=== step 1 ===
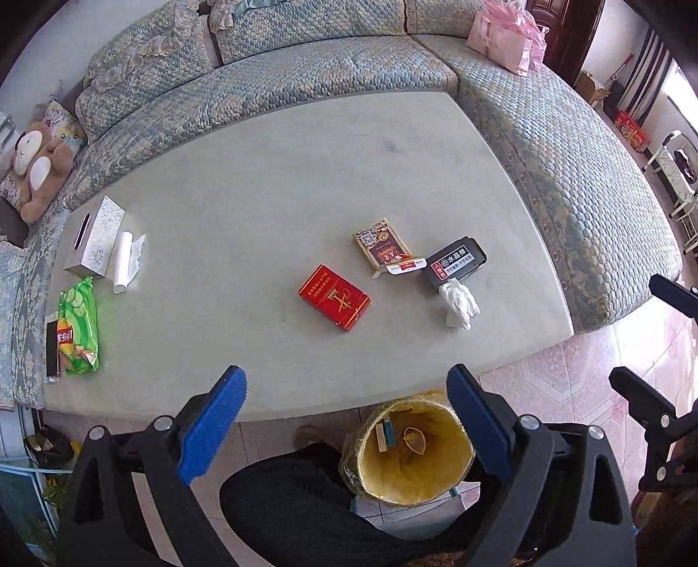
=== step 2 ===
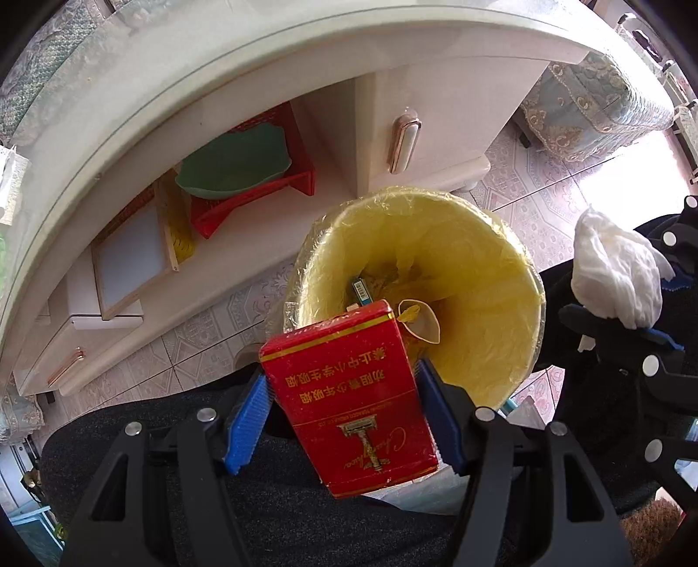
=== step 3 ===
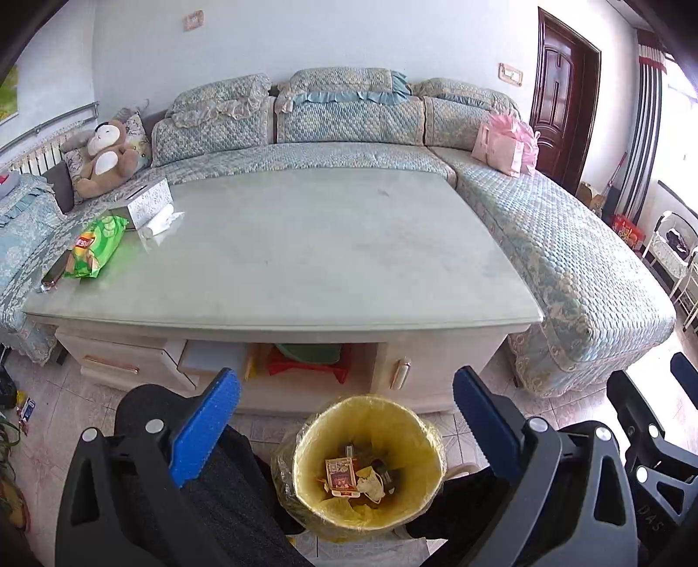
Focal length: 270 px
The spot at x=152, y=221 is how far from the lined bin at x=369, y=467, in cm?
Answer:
80.0 centimeters.
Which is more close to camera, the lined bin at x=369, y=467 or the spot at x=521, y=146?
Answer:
The lined bin at x=369, y=467.
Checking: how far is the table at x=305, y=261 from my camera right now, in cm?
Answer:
46.6 centimeters.
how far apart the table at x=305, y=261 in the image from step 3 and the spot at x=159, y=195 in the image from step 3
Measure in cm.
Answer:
59.0 centimeters.
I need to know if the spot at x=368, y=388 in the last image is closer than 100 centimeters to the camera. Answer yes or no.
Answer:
Yes.
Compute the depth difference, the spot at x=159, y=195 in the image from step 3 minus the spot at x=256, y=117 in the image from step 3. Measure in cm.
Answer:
-69.3 centimeters.
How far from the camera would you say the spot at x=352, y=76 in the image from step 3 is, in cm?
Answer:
130.1 centimeters.
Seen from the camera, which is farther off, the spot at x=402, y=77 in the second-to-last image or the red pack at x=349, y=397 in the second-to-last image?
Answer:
The spot at x=402, y=77 in the second-to-last image.
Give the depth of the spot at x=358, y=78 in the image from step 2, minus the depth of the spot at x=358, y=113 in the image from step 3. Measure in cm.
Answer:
-119.1 centimeters.
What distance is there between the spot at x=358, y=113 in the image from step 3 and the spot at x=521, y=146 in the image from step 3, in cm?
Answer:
98.3 centimeters.
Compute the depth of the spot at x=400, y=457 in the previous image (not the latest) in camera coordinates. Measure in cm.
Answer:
10.2 centimeters.
